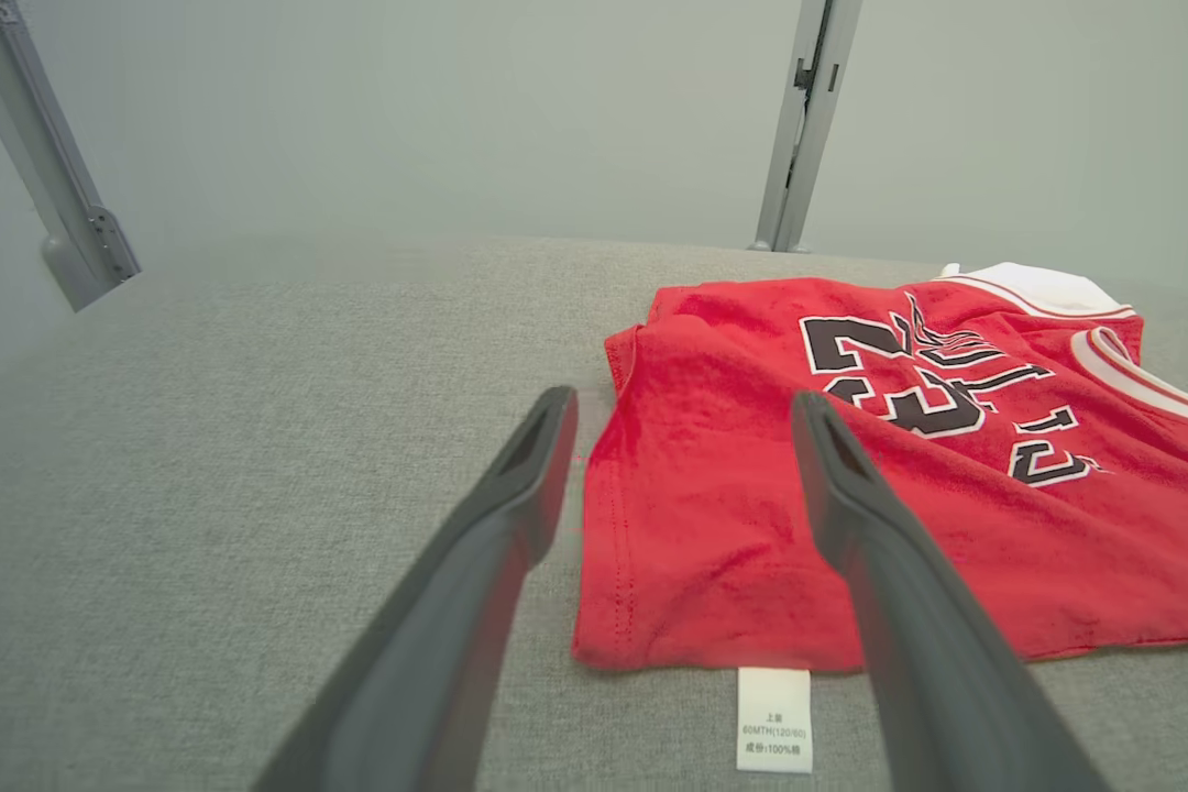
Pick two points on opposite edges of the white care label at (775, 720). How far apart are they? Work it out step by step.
True size ≈ 2.5 cm
Endpoints: (738, 720), (810, 720)
Size in the image = 810 - 738 = 72 px
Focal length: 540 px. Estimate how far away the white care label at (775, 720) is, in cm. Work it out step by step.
Distance = focal length · true size / size in the image = 540 · 2.5 / 72 = 18.8 cm
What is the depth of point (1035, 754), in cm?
4.9
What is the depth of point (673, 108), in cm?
73.9
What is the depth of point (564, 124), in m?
0.738
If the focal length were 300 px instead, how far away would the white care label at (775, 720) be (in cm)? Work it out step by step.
Distance = focal length · true size / size in the image = 300 · 2.5 / 72 = 10.4 cm
